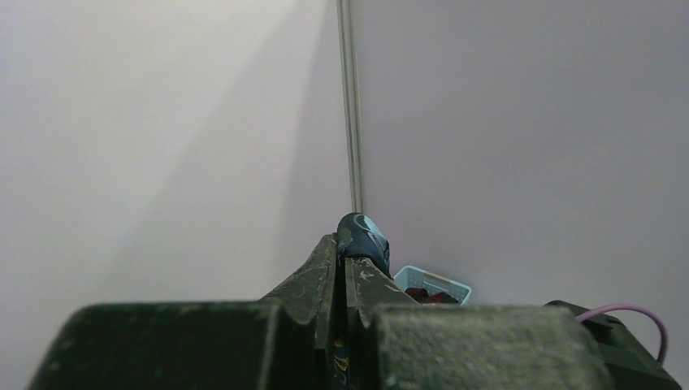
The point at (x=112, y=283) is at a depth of 617 millimetres.
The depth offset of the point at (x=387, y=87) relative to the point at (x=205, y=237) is 176 millimetres.
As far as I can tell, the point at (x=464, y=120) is 826 millimetres from the camera.
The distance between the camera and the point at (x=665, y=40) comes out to 567 millimetres.
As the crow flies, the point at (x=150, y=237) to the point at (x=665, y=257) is 991 millimetres.
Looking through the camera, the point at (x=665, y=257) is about 674 millimetres away.
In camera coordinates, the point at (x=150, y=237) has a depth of 653 millimetres.
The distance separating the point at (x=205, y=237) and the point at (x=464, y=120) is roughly 644 millimetres.
